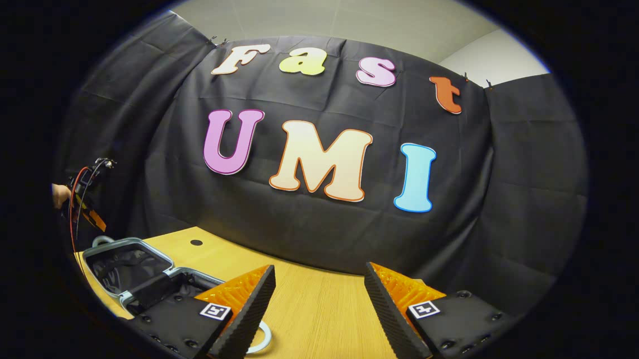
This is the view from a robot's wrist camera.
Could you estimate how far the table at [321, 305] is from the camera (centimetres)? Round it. 40 cm.
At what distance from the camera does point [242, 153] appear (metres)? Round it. 0.63 m.
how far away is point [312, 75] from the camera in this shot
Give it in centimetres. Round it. 69 cm.
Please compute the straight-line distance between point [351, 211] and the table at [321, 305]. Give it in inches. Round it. 15 in.
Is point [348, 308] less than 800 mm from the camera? Yes.
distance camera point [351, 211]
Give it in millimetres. 631 mm.
